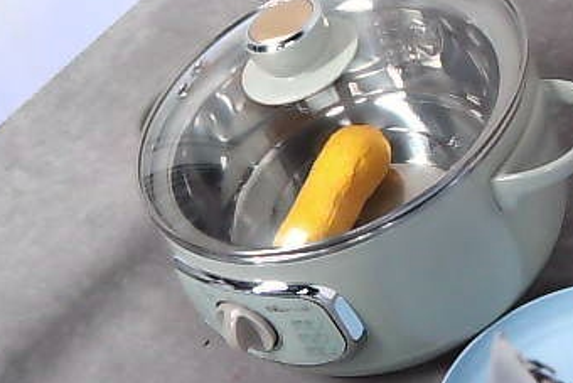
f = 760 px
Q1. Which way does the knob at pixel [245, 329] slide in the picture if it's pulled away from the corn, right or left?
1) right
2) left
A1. 2

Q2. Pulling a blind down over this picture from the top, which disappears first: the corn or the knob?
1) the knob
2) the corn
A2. 2

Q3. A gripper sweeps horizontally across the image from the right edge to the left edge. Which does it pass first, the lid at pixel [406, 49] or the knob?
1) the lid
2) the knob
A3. 1

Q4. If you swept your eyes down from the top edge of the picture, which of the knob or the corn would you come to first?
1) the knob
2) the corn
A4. 2

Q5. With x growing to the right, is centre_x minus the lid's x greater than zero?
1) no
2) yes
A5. 1

